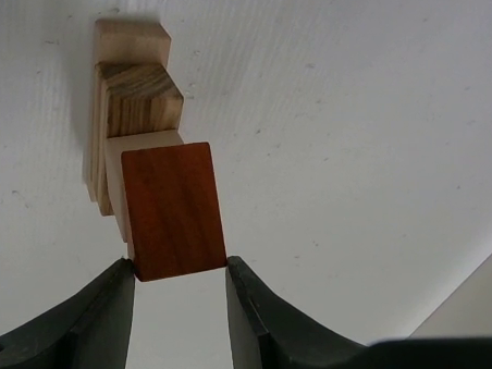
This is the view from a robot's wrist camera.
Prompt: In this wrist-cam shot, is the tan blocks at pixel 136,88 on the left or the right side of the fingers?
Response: That's left.

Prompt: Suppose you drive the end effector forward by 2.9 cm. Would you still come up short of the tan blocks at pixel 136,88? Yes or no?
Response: yes

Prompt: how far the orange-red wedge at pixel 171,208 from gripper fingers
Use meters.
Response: Approximately 0.024 m.

